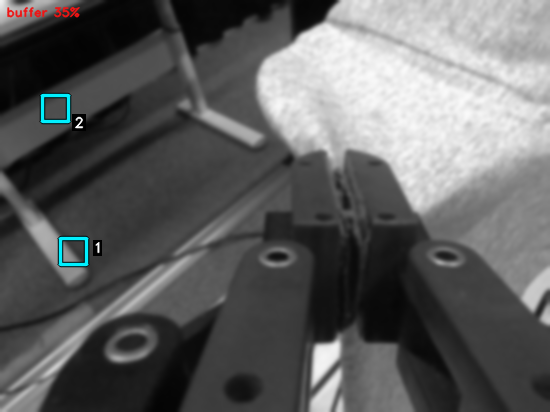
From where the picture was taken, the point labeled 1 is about 1.45 m away.
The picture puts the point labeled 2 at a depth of 1.43 m.
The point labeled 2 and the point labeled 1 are 0.46 m apart.
